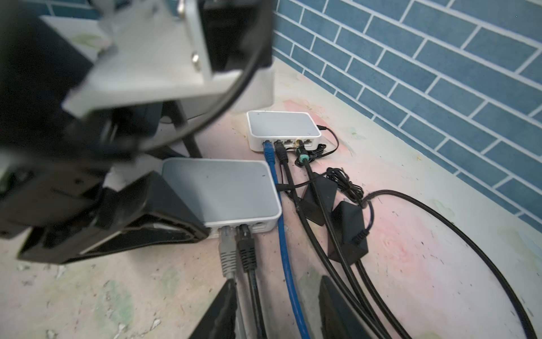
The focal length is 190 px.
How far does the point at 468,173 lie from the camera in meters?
0.417

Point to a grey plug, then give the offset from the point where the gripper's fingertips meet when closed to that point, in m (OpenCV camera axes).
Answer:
(227, 255), offset (-0.037, 0.006, 0.055)

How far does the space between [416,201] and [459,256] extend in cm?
8.2

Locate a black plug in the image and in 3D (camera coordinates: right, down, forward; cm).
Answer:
(246, 249), at (-2.3, 5.4, 15.4)

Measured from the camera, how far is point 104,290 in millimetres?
133

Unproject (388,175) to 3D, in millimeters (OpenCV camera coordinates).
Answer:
(197, -3, 335)

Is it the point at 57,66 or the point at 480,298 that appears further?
the point at 480,298

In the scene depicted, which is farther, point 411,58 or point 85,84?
point 411,58

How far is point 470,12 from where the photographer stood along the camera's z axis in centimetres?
33.7

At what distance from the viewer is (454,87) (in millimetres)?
383

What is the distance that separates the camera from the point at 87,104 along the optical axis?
0.077 metres

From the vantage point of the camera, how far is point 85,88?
0.076 m

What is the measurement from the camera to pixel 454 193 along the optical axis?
361 millimetres

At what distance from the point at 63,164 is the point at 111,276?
0.112 m

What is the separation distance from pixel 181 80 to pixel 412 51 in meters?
0.510

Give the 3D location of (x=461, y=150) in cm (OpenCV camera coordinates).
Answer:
(40.2, -5.6, 41.1)

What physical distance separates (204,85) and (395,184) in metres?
0.336

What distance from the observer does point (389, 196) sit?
11.70 inches

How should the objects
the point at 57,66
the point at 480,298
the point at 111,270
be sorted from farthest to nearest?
the point at 480,298 → the point at 111,270 → the point at 57,66
